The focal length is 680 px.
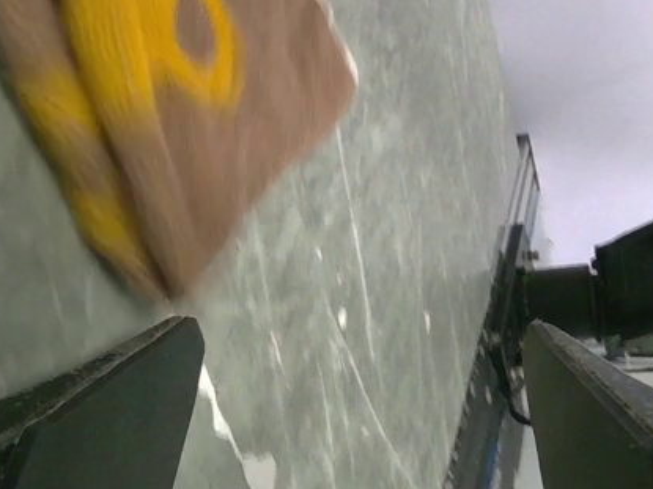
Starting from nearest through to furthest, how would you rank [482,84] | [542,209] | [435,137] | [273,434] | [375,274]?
[273,434] → [375,274] → [435,137] → [482,84] → [542,209]

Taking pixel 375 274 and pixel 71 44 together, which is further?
pixel 375 274

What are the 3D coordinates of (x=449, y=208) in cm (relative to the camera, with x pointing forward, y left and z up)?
(43.0, -7.9, 2.3)

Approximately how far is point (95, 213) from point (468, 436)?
0.305 m

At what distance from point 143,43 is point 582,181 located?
0.733 meters

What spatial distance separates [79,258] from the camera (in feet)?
0.486

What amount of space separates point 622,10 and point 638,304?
362 millimetres

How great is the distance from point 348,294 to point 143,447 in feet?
0.511

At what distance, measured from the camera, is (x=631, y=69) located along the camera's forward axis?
2.327ft

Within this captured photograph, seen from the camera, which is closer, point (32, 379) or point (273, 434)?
point (32, 379)

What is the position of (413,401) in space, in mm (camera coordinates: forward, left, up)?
(324, -42, -76)

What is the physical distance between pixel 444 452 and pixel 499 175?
1.009ft

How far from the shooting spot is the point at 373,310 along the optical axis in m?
0.291

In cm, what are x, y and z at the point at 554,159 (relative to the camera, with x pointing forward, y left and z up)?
(78.9, -27.2, 10.1)

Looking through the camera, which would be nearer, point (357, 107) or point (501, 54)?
point (357, 107)

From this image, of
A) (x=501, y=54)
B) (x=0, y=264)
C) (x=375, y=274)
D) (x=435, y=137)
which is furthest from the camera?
(x=501, y=54)

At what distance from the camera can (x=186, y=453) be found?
0.171 metres

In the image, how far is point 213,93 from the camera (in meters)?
0.171

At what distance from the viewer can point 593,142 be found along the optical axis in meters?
0.763

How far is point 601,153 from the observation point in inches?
30.19

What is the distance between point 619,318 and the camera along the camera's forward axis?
493 millimetres

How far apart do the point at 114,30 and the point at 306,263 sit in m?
0.121

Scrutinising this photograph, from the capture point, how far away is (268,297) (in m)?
0.216
